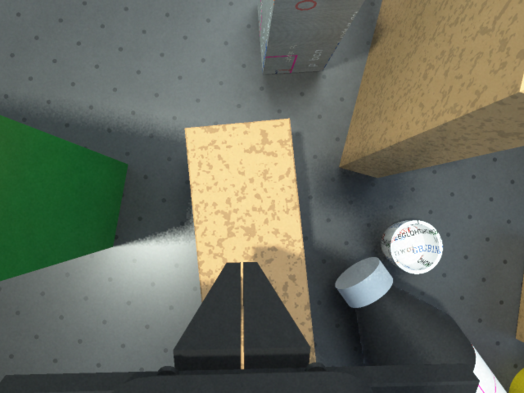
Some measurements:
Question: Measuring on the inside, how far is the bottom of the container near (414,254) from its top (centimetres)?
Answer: around 1.5 cm

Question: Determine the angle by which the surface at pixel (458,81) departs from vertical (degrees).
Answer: around 0 degrees

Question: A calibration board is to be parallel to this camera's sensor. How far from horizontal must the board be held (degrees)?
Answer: around 4 degrees

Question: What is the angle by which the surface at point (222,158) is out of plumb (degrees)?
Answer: around 90 degrees

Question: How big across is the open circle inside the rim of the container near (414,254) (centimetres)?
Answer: around 2.9 cm

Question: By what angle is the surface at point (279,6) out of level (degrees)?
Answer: around 90 degrees

